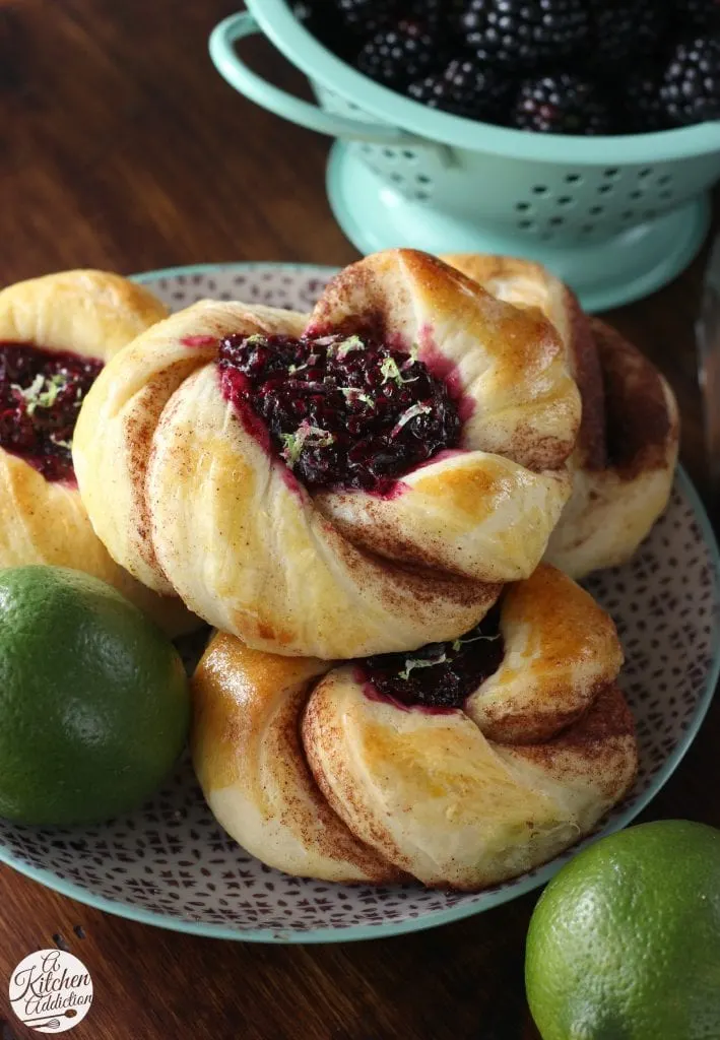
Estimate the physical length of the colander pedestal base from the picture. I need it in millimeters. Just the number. 104
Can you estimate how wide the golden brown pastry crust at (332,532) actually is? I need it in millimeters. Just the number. 101
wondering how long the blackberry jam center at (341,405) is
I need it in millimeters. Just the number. 52
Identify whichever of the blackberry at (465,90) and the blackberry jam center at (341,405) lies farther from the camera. blackberry
